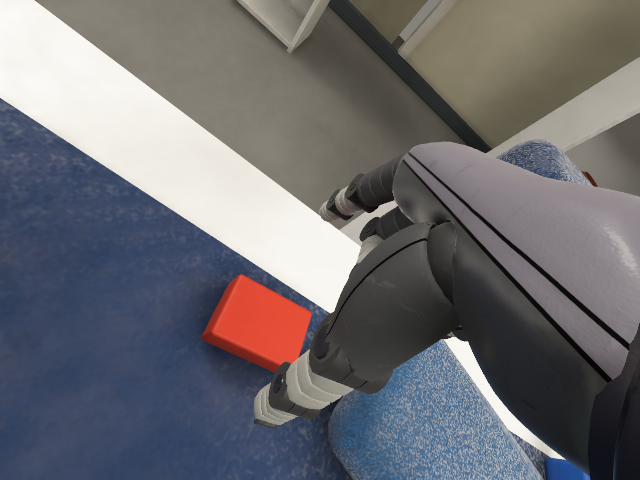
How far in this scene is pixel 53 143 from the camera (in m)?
0.230

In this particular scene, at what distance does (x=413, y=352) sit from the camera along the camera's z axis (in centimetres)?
8.3

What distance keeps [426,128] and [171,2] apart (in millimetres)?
1727

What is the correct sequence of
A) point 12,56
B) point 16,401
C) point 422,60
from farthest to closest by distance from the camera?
point 422,60
point 12,56
point 16,401

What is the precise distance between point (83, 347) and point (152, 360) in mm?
41

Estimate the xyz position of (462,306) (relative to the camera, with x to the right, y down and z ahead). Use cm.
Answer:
(3.0, 1.4, 6.5)

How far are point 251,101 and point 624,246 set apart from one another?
1533mm

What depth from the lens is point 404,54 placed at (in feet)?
7.493

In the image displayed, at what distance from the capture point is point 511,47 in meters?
2.061

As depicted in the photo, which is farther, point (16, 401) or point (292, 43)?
point (292, 43)

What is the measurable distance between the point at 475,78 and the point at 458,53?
0.223m

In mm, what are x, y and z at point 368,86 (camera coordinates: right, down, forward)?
(321, -1017, 2055)

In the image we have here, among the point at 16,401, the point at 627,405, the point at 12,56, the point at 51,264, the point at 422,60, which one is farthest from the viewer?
the point at 422,60

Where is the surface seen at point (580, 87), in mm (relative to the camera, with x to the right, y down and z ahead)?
(1762, -1032, 2099)

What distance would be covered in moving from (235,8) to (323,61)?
1.782ft

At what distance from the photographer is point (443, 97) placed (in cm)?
242.3

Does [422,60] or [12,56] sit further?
[422,60]

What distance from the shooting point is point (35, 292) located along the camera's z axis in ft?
0.630

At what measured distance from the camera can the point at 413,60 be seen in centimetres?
230.3

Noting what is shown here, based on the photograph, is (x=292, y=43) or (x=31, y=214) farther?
(x=292, y=43)

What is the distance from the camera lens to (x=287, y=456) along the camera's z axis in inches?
9.22

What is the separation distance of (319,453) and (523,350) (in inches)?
9.94

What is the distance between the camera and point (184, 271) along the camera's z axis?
0.245 meters
